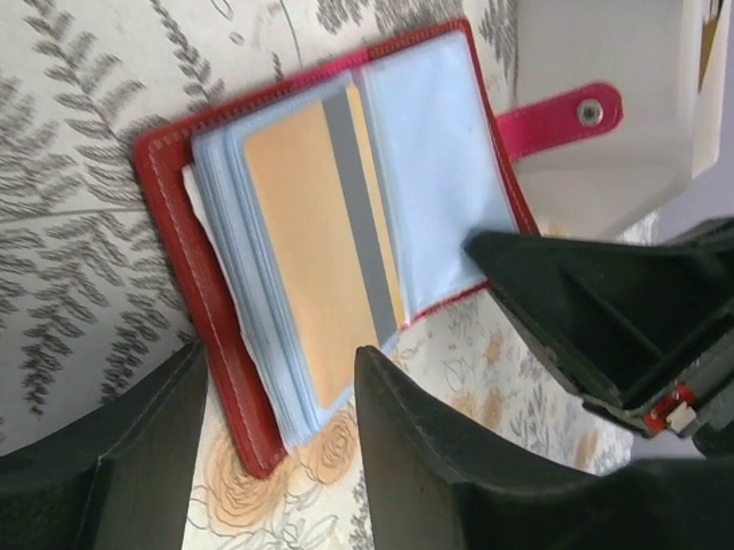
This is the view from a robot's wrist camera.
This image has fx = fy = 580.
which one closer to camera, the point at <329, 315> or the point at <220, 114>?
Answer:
the point at <220, 114>
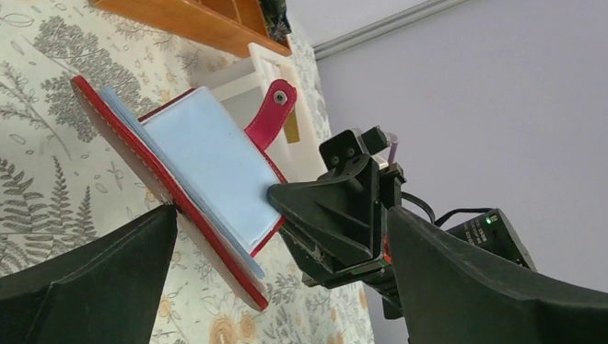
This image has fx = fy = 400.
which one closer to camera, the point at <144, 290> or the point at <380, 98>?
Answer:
the point at <144, 290>
